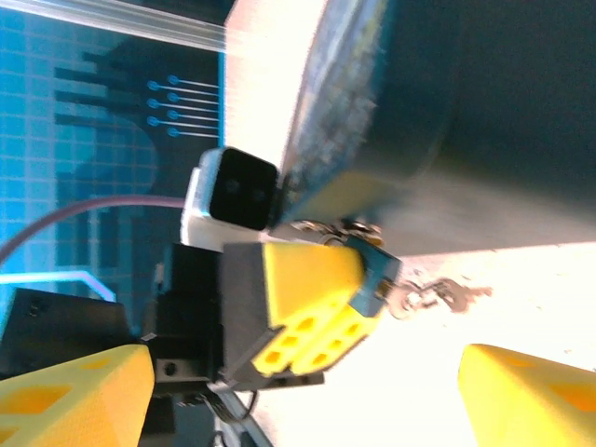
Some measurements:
Input: What depth does the camera see the spot at pixel x=439, y=128 at in inches?
Output: 2.8
Input: Depth estimate for the spot at pixel x=444, y=375, please. Give it in inches.
Output: 8.8
Input: Estimate the distance that separates the spot at pixel x=68, y=138 and the spot at pixel x=452, y=343. Give it in inches.
Output: 28.9
Input: From where this photo was taken, how far away is the spot at pixel x=68, y=138 in inches?
Output: 26.6
Input: What is the distance between the camera and the spot at pixel x=358, y=189 in inches?
Output: 3.6
Input: the depth at the spot at pixel x=386, y=159 in inches?
Output: 3.0
Input: please estimate depth for the spot at pixel x=452, y=343
Give it in inches.
Output: 8.6
